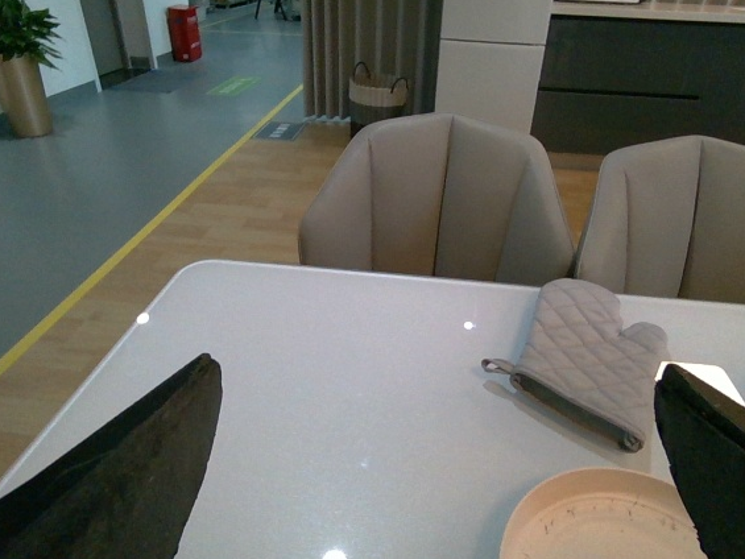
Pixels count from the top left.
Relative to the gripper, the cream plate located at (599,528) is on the right.
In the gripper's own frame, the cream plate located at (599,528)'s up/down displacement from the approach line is 33.3 cm down.
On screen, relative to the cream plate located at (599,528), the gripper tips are higher.
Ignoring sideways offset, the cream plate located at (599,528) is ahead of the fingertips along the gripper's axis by 18.6 cm.
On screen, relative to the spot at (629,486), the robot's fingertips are higher.
